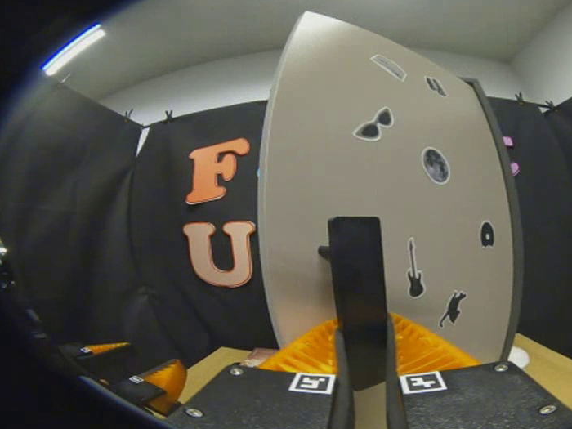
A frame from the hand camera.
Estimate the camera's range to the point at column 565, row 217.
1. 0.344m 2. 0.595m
2.
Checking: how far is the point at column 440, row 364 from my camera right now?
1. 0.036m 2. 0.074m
2.
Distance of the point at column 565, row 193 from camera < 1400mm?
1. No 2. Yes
2.
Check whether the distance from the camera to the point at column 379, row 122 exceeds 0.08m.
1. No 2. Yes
2.
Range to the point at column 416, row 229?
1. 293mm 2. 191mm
2.
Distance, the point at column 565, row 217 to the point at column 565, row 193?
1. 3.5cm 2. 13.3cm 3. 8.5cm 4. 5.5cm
2.
